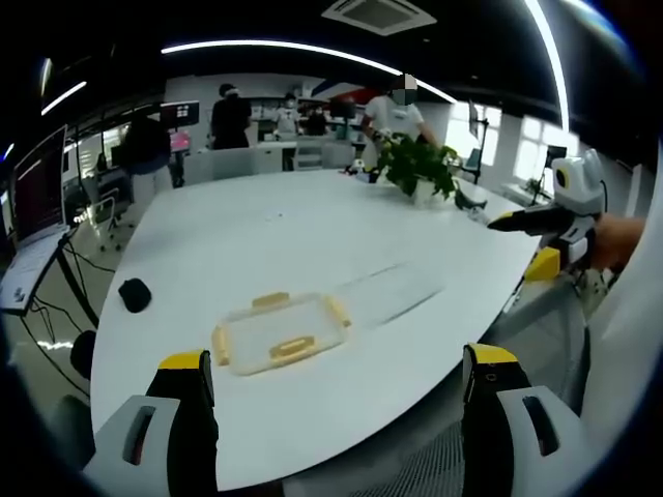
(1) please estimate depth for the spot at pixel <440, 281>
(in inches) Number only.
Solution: 17.4
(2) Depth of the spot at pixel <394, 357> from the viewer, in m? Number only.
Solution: 0.280
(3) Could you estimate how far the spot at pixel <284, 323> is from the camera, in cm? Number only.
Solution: 31.8
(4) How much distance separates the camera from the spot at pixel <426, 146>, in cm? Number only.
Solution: 78.5
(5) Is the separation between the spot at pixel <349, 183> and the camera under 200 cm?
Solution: yes
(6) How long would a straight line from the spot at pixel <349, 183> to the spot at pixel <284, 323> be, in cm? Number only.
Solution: 86.7
